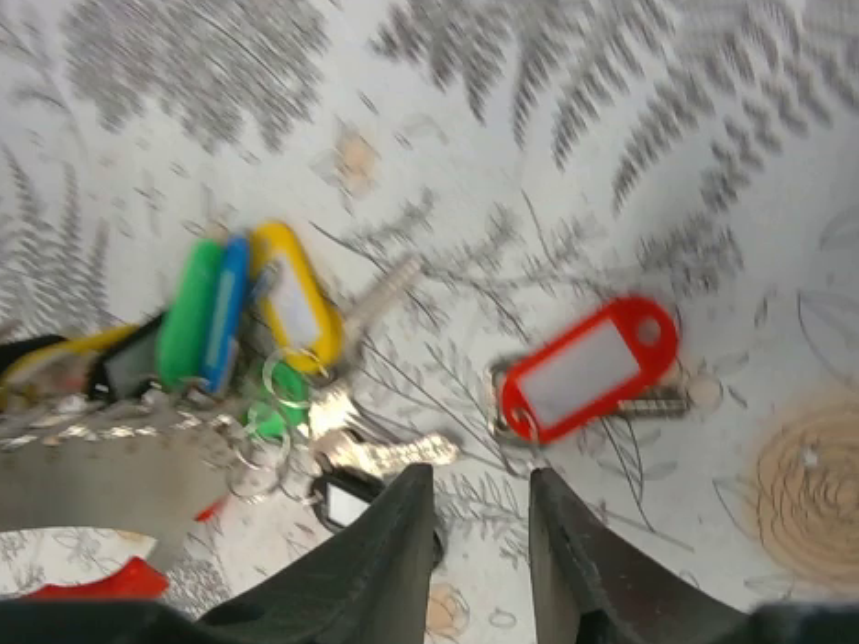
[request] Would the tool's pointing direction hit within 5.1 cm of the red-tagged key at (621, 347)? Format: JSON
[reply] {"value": true}
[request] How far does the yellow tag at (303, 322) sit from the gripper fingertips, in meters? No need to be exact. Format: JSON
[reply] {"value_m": 0.09}
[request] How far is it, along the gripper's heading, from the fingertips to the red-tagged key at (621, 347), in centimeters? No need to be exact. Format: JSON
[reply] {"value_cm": 4}
